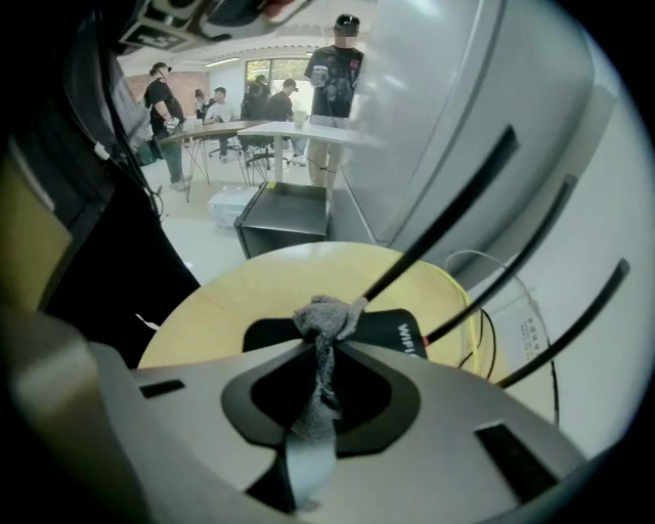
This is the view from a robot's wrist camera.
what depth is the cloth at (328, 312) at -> 10 centimeters
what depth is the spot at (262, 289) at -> 20 centimeters
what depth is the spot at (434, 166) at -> 20 centimeters
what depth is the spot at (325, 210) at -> 73 centimeters
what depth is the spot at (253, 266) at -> 21 centimeters
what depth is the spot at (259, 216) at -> 63 centimeters
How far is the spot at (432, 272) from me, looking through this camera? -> 26 centimeters
